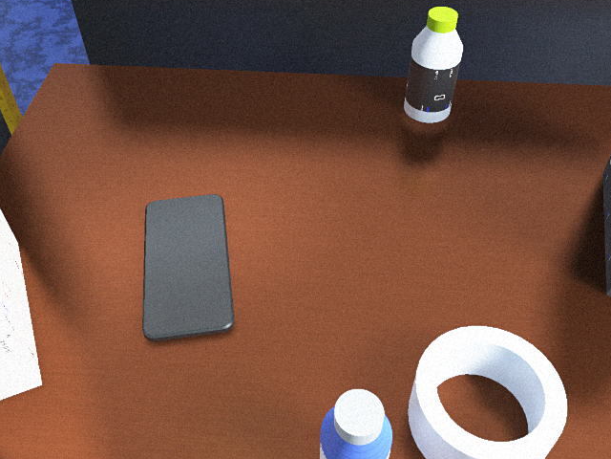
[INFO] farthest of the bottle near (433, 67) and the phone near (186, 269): the bottle
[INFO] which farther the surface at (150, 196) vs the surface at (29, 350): the surface at (150, 196)
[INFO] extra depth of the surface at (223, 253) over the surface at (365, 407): 195 mm
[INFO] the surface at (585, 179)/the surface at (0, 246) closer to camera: the surface at (0, 246)
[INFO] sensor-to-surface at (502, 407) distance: 495 mm
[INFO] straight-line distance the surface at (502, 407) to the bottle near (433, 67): 352 mm
